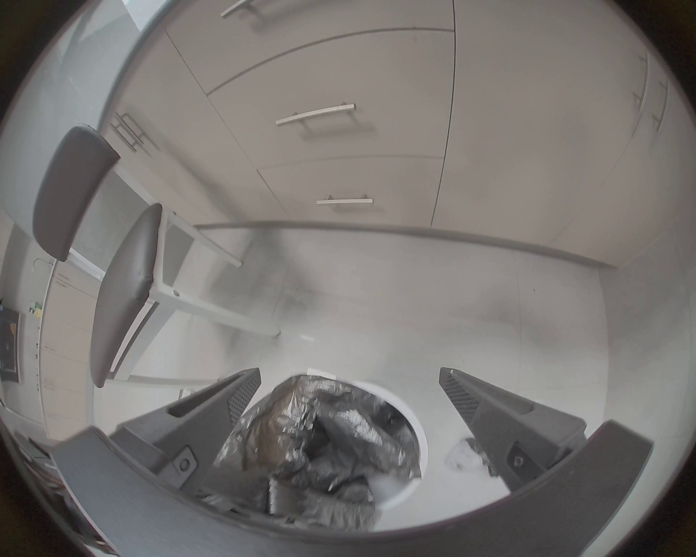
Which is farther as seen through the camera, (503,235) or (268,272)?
(268,272)

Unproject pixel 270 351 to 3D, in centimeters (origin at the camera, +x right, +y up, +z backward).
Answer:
(-25.2, -24.1, -56.9)

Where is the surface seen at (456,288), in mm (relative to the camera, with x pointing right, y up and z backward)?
(331, -33, -516)

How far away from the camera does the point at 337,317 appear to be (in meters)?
0.567

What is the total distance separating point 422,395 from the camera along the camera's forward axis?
0.429 meters

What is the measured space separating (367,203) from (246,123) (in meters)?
0.340

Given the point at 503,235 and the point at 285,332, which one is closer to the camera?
the point at 503,235

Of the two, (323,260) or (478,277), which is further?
(323,260)

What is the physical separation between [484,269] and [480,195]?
0.916 feet

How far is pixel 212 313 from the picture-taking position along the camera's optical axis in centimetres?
35.1

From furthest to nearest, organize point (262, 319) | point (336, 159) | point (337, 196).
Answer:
1. point (262, 319)
2. point (337, 196)
3. point (336, 159)

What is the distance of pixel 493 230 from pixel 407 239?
0.903 feet

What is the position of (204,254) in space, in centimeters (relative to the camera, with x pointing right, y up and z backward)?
(-77.8, 13.0, -86.5)

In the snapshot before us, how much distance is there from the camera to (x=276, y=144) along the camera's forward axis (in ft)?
1.123

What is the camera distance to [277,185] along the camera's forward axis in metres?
0.467

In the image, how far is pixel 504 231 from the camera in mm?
396

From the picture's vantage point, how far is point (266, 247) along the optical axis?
0.755 meters

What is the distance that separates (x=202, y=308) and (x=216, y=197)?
46.2 cm

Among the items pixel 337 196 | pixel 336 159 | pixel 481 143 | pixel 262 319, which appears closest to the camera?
pixel 481 143

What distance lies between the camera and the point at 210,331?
65.6 cm

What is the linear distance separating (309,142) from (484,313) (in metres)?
0.627

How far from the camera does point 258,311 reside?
0.638 metres

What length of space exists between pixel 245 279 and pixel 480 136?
0.839 m
